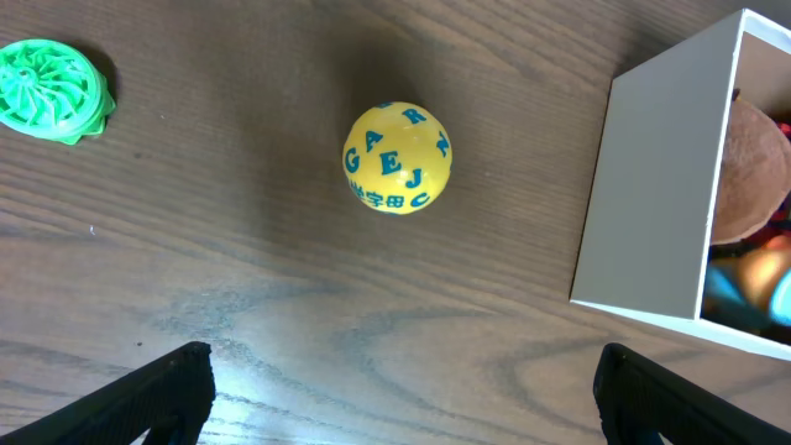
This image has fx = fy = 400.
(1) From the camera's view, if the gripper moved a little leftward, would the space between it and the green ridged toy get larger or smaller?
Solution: smaller
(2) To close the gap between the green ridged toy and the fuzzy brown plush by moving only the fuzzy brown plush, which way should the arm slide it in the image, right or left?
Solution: left
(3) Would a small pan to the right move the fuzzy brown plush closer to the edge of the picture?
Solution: no
